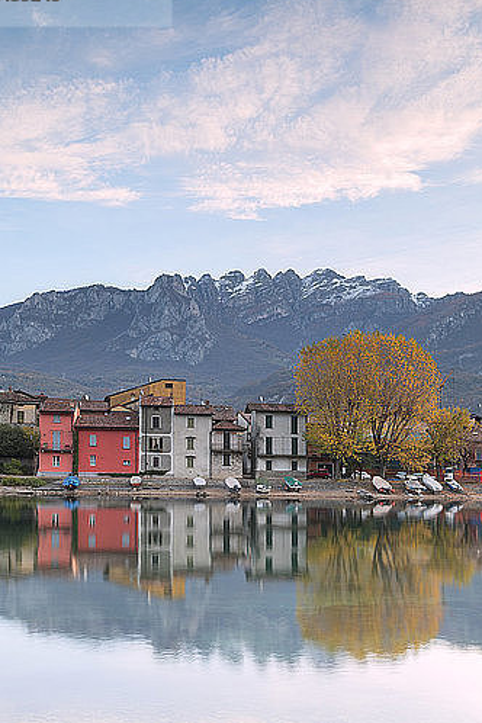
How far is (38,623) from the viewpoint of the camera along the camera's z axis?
96.3 feet

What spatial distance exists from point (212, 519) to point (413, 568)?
27.3 m

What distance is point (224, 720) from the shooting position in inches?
782

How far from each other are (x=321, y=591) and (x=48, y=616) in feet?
39.6

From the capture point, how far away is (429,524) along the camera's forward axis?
66.5m

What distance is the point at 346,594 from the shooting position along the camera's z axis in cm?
3577

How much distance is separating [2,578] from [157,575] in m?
7.14

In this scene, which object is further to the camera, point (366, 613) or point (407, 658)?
point (366, 613)

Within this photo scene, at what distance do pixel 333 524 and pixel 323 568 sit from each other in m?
22.3

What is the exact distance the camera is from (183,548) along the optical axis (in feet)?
164

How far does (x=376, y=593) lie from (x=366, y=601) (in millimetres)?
2231

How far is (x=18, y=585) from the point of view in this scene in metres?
36.7

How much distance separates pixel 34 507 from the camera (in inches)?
2882

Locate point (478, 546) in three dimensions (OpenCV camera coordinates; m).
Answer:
(15.00, 11.72, 53.71)

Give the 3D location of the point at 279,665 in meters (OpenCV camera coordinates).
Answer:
(1.10, 8.70, 24.33)

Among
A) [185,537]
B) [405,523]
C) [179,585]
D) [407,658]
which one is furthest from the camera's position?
[405,523]

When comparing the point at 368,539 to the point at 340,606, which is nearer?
the point at 340,606

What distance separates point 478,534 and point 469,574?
18.9 meters

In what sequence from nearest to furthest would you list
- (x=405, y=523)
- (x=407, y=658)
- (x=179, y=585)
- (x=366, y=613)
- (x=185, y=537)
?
(x=407, y=658) → (x=366, y=613) → (x=179, y=585) → (x=185, y=537) → (x=405, y=523)

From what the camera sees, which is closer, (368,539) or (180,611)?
(180,611)

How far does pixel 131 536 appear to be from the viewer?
54.5 m

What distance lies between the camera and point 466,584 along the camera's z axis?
39406mm

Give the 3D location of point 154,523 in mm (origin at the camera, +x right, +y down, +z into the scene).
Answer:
(-6382, 11992, 62881)
